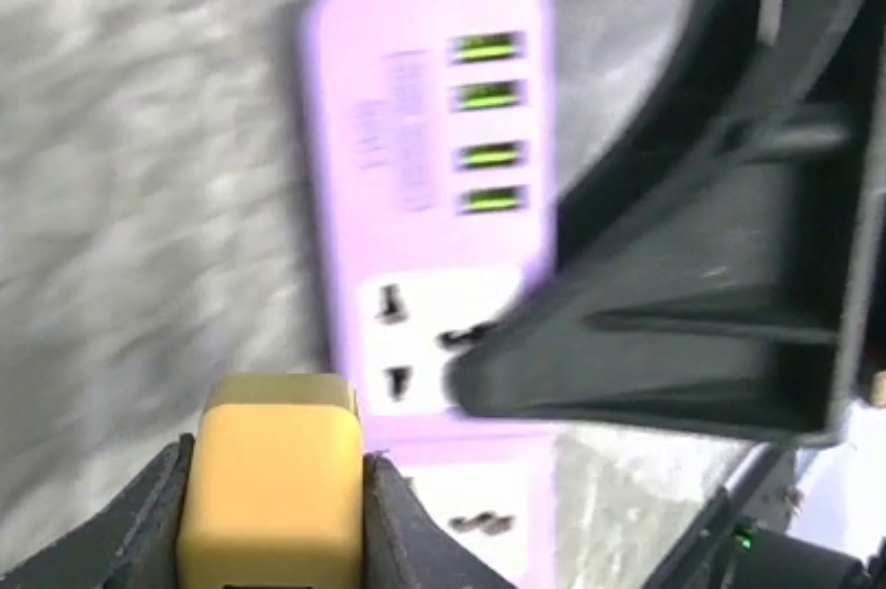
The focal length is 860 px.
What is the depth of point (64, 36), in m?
0.161
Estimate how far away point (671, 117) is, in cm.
20.7
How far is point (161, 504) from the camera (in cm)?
11.5
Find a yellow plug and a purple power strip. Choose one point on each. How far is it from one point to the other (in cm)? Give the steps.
Yellow plug: at (269, 554), depth: about 9.7 cm
Purple power strip: at (432, 71), depth: about 17.8 cm
Difference in the image plane: about 8.8 cm
Depth difference = 17.8 - 9.7 = 8.1 cm
Distance = sqrt(difference in the image plane^2 + depth difference^2) = sqrt(8.8^2 + 8.1^2) = 12.0 cm
